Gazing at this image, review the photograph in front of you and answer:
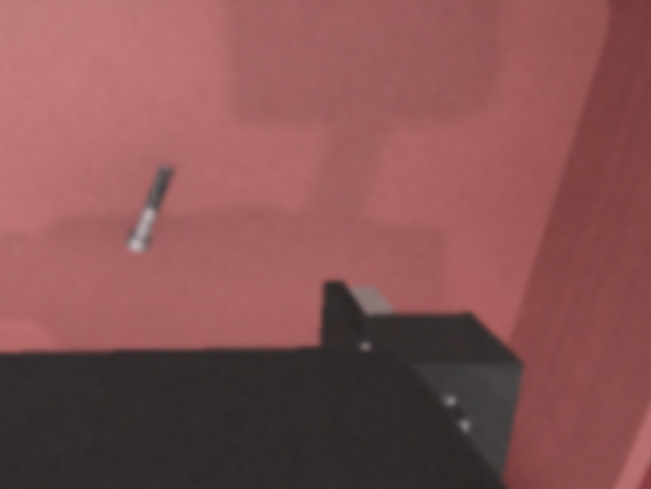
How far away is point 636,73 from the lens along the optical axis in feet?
0.666

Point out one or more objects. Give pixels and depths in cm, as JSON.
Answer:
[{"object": "bolt", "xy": [151, 210], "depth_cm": 18.6}, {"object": "bin", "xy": [113, 54], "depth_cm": 16.8}]

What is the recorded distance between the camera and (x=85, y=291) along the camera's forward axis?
20.0 centimetres

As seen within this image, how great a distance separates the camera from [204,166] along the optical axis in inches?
7.60

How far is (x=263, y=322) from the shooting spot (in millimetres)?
225

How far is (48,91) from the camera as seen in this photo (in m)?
0.167
